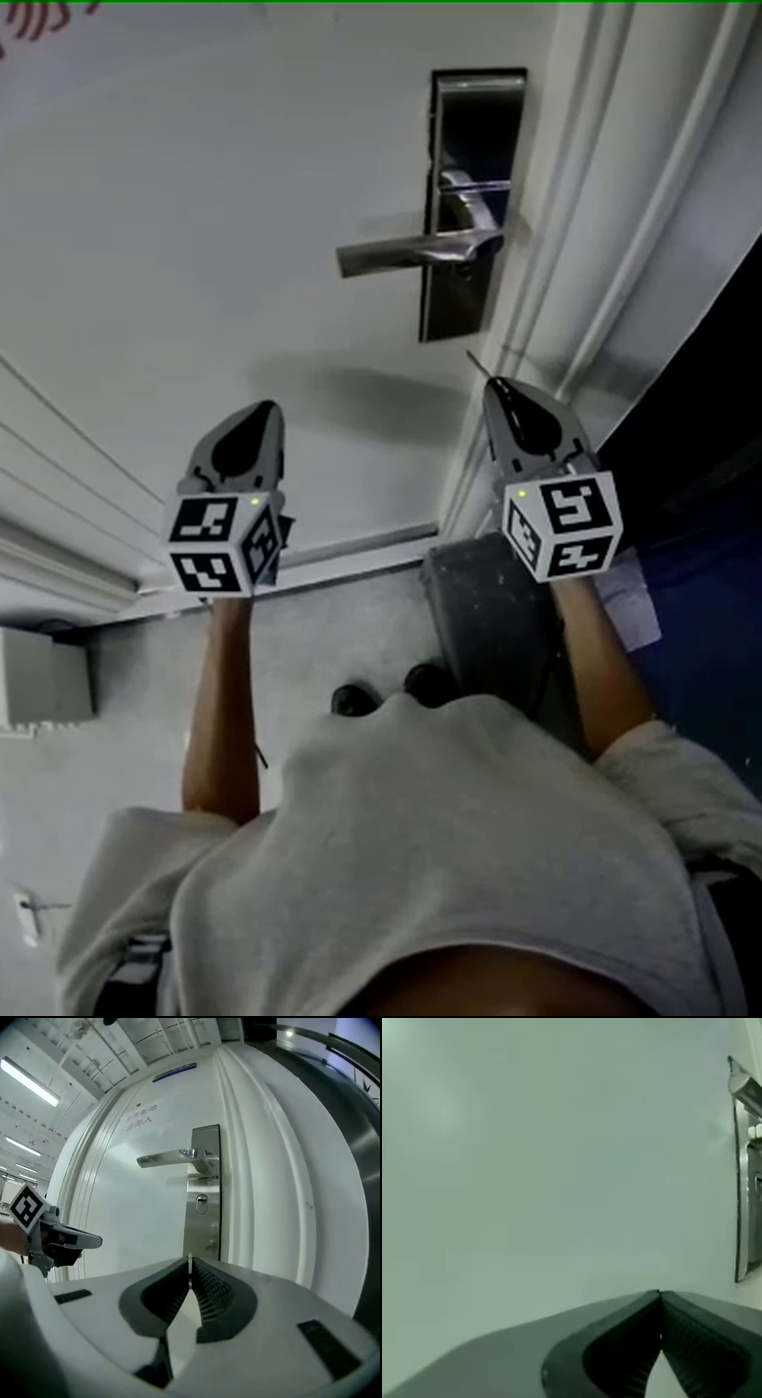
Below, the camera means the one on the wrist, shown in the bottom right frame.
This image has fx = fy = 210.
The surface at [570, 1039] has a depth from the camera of 15.6 centimeters.
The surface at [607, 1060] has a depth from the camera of 16.3 centimeters.
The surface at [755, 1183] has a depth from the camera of 19.7 centimeters.
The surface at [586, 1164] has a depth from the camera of 16.0 centimeters.
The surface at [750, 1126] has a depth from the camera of 19.3 centimeters.
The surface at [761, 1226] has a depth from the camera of 20.2 centimeters.
